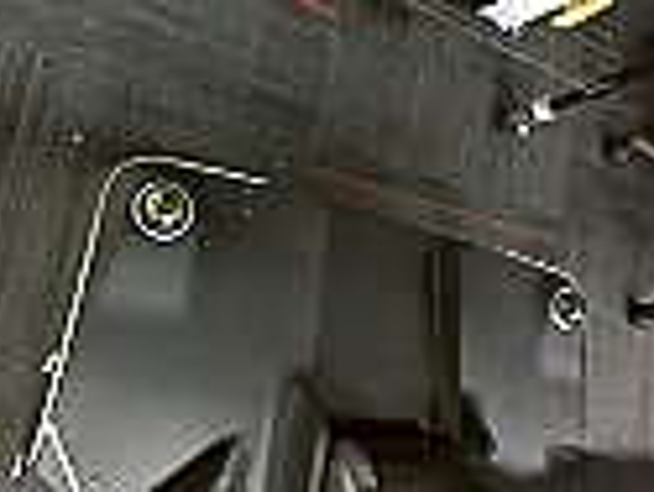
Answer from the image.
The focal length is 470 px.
Input: Depth to the point at <2, 421>, please. In mm, please. Number only.
Output: 588
Input: Estimate, in the real 3D scene, the distance from the point at <185, 60> to the point at <2, 421>. In mm, please. Number only.
Output: 581
Input: Depth to the point at <185, 60>, please. In mm, please. Number only.
Output: 739
Input: In this picture, how far from the camera is the point at <447, 143>? In mm, please. Number only.
Output: 973
Input: What's farther from the viewpoint: the point at <379, 123> or the point at <264, 211>?
Output: point at <379, 123>
Input: How far is it from the point at <599, 149> over to the point at <264, 211>? In mm, please. Number only.
Output: 1036
Input: Check: the point at <599, 149> nearer than 700 millimetres to camera?
Output: no
